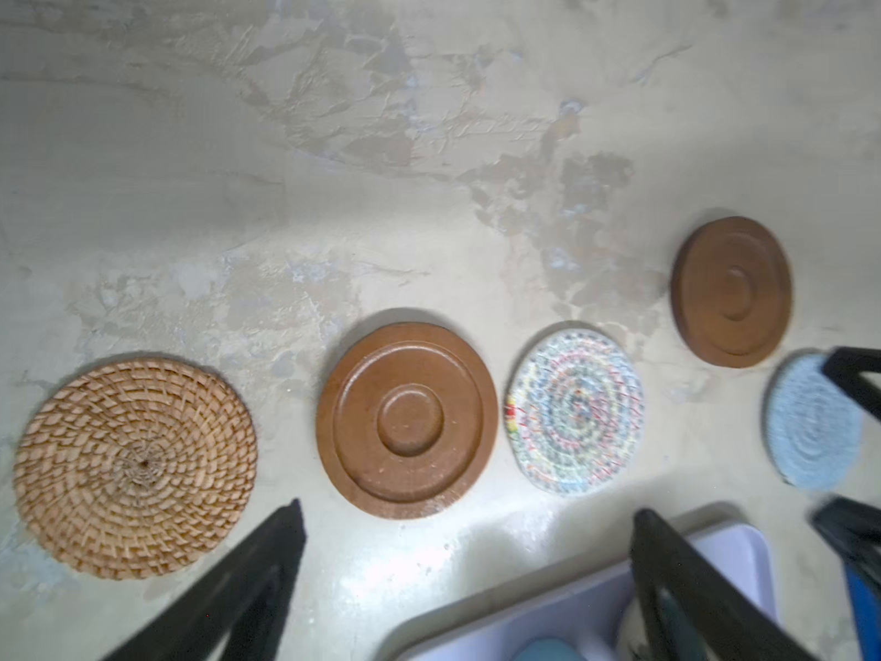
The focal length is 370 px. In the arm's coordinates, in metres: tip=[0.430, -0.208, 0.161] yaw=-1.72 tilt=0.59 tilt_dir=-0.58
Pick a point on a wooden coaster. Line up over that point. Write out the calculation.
Wooden coaster: at (406, 421)
Spot straight below the gripper: (411, 425)
Offset right in the image ≈ -0.003 m
Offset up in the image ≈ 0.003 m
Image right, in the arm's axes = (cos(yaw), sin(yaw)) = (cos(-1.72), sin(-1.72)) = (-0.149, -0.989)
Image up, in the arm's axes = (-sin(yaw), cos(yaw)) = (0.989, -0.149)
Move = offset right * image right + offset up * image up = -0.003 * (-0.149, -0.989) + 0.003 * (0.989, -0.149) = (0.003, 0.003) m
Goal = tip + move = (0.430, -0.208) + (0.003, 0.003) = (0.433, -0.205) m
Distance to move = sqrt(0.003^2 + 0.003^2) = 0.004 m
Lined up before the move (within 0.02 m)? 0.004 < 0.02, so yes
